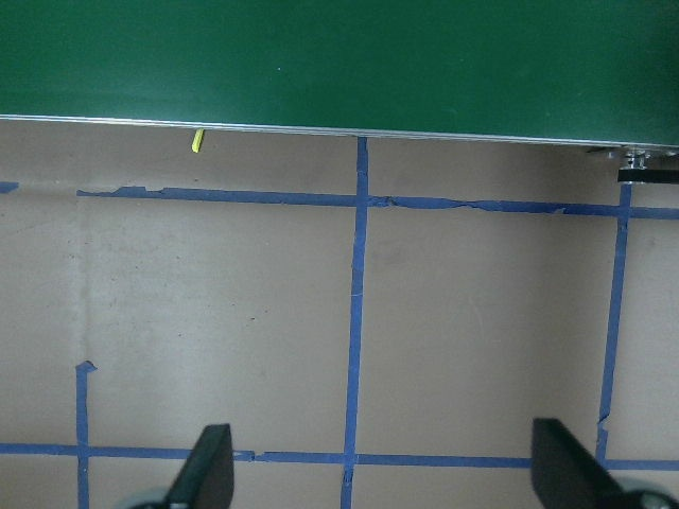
From this vantage point, how far off is point (59, 185)? Report lengths in inches. Round it.
17 in
From this vantage point, how far off is point (421, 282)? Report lengths in inches. Round it.
18 in
From this vantage point, how far off is point (94, 162)? Report lengths in inches. Round it.
17 in
